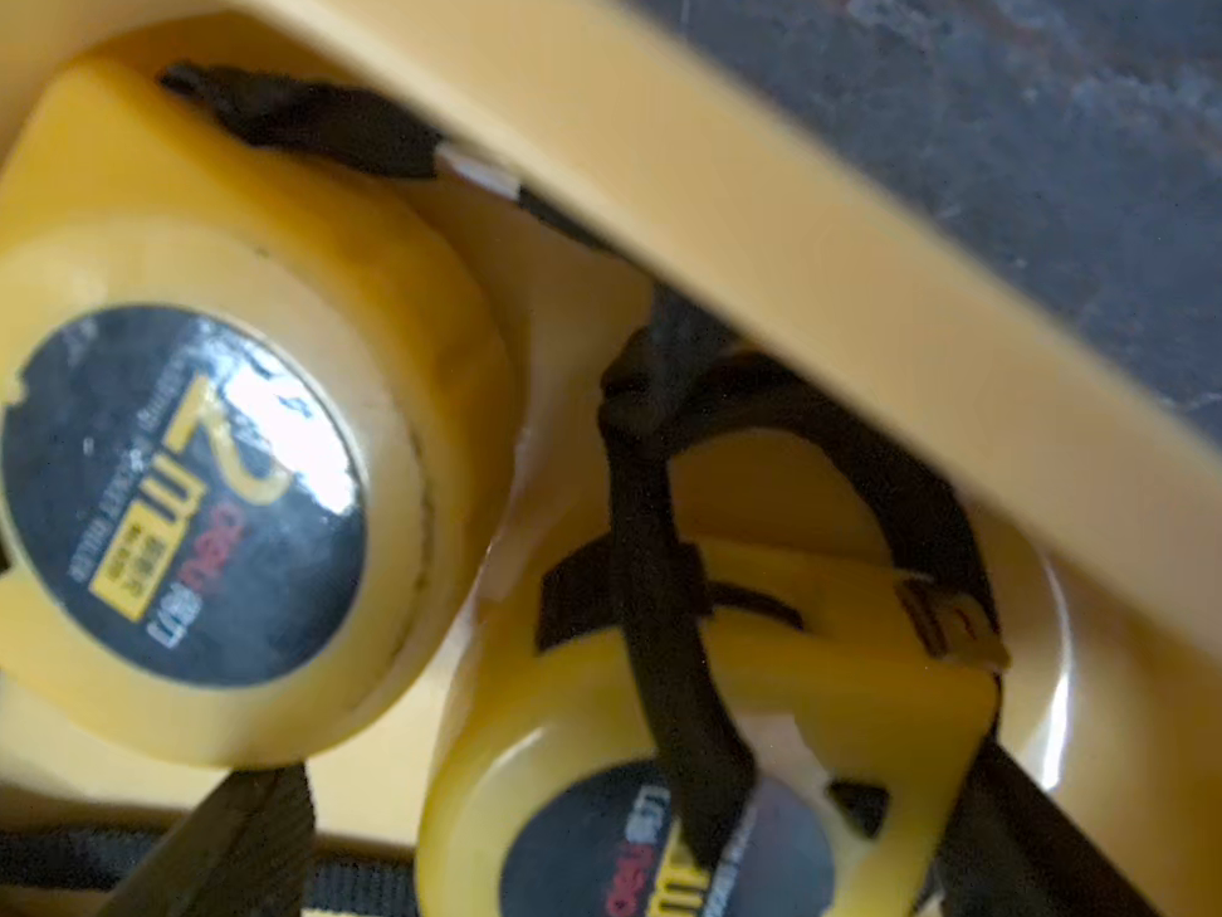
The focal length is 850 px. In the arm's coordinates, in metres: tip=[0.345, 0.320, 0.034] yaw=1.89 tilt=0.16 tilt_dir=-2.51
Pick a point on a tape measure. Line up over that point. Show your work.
Tape measure: pixel (199, 477)
Spot straight below the gripper: (620, 819)
Gap right in the image: about -0.037 m
Gap up in the image: about 0.044 m
Image right, in the arm's axes = (cos(yaw), sin(yaw)) = (cos(1.89), sin(1.89)) = (-0.314, 0.949)
Image up, in the arm's axes = (-sin(yaw), cos(yaw)) = (-0.949, -0.314)
Move = gap right * image right + gap up * image up = -0.037 * (-0.314, 0.949) + 0.044 * (-0.949, -0.314) = (-0.030, -0.049) m
New position = tip + move = (0.345, 0.320) + (-0.030, -0.049) = (0.315, 0.271) m
Distance to move = sqrt((-0.030)^2 + (-0.049)^2) = 0.057 m
Lined up before moving (within 0.02 m)? 0.057 >= 0.02, so no
